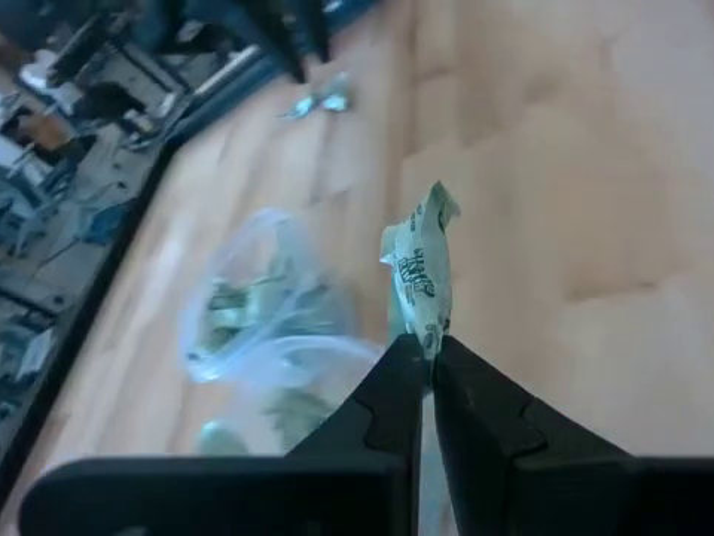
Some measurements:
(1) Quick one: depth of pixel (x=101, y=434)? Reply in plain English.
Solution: Around 0.385 meters.
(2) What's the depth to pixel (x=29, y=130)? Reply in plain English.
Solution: Estimated at 3.883 meters.
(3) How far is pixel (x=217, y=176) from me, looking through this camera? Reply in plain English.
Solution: Maybe 0.532 meters.
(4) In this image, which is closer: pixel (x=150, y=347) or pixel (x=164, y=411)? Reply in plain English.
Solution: The closer one is pixel (x=164, y=411).
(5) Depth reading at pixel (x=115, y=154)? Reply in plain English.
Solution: Pixel (x=115, y=154) sits about 4.448 meters away.
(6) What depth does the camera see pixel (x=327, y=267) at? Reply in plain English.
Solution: I'd estimate 0.310 meters.
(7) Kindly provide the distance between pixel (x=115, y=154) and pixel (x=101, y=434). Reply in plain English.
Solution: approx 4.662 meters
